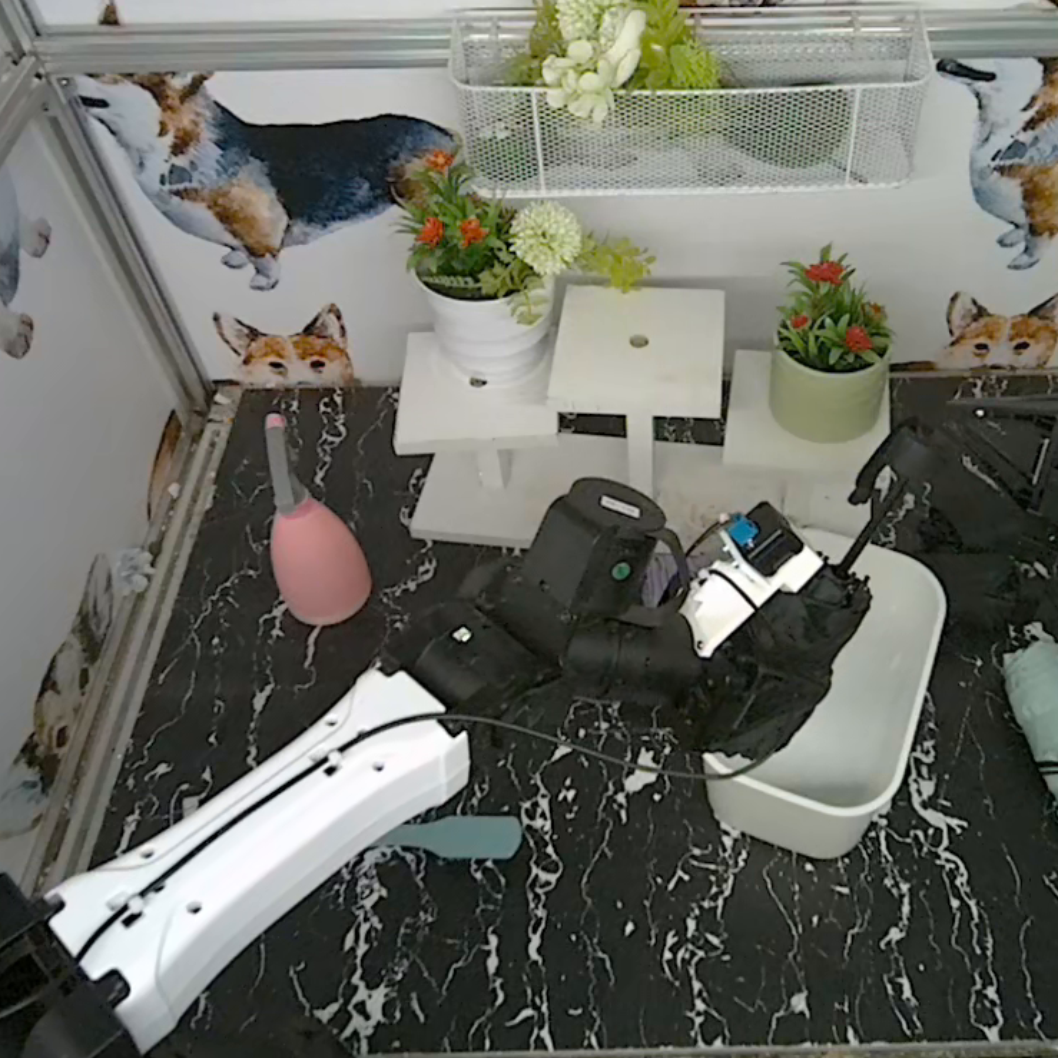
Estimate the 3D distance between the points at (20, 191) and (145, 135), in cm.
13.3
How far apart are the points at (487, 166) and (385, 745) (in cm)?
56.1
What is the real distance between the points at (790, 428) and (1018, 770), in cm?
36.0
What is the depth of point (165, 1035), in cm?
43.8
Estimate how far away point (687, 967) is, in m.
0.834
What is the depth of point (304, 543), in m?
0.969
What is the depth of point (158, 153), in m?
1.040
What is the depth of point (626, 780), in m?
0.934
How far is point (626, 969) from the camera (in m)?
0.834
